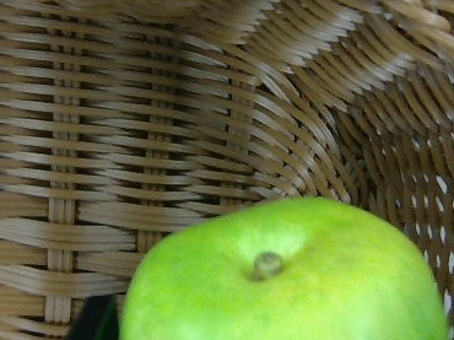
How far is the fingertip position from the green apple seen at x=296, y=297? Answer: 37 millimeters.
